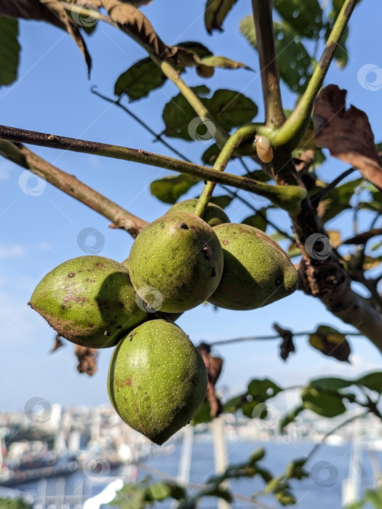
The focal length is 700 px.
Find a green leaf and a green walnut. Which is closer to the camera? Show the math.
Green leaf: at (217, 107), depth ~ 37.8 cm
Green walnut: at (157, 379), depth ~ 26.2 cm
Comparison: 26.2 < 37.8
Answer: green walnut
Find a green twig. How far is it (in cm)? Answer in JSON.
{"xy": [222, 165], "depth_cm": 29.0}
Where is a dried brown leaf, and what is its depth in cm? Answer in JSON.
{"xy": [212, 377], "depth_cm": 38.4}
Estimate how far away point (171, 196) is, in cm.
42.8
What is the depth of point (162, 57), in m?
0.351
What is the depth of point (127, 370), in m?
0.267
